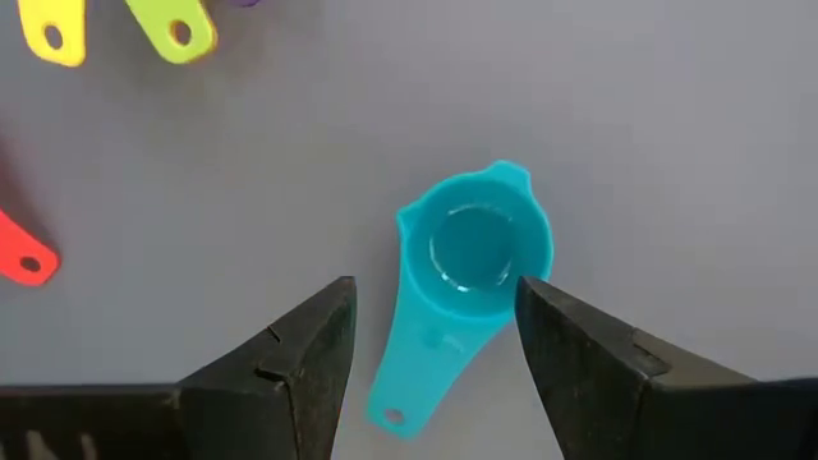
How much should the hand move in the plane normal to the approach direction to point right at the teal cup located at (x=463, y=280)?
1.6 centimeters right / 3.7 centimeters down

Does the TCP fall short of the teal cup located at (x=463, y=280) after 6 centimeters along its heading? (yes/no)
yes

